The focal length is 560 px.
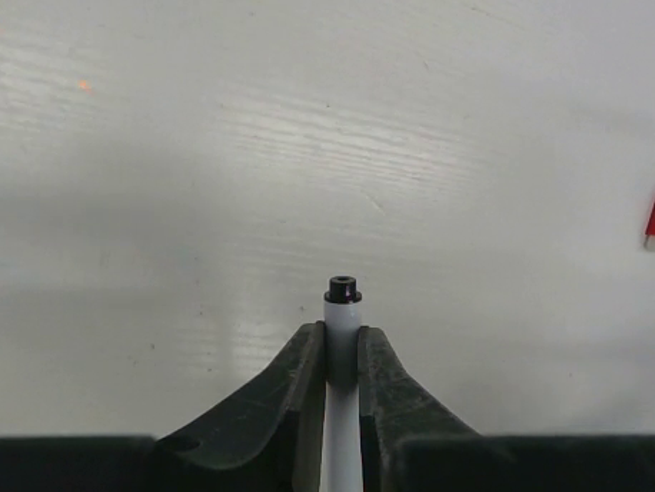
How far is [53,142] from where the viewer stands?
18.5cm

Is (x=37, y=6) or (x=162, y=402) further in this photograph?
(x=162, y=402)

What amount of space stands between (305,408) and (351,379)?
4.3 cm

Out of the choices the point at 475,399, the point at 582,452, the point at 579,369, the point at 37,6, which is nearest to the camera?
the point at 582,452

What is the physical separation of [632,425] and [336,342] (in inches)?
10.34

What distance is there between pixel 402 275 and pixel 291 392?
149mm

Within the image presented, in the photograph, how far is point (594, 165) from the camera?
274 millimetres

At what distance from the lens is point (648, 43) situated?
27.6 cm

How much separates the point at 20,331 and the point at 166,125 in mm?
84

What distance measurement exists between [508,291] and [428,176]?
0.237 ft

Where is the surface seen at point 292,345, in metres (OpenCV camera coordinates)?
(-0.008, 0.023, 0.127)

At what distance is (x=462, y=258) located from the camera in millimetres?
251

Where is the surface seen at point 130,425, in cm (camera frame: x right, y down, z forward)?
(-7.2, 6.6, 20.6)

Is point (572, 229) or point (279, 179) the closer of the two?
point (279, 179)

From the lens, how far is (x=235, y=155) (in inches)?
8.15

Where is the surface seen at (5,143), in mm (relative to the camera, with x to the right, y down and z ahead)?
(-99, -31, 180)

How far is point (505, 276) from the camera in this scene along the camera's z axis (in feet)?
0.86

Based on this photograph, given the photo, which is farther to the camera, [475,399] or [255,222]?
[475,399]

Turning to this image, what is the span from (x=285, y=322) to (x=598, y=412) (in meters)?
0.20

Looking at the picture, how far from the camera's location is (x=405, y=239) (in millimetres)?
238

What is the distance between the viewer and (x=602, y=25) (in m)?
0.26

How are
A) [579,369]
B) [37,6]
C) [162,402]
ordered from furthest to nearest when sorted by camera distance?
[579,369], [162,402], [37,6]

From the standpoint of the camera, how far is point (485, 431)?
0.27m
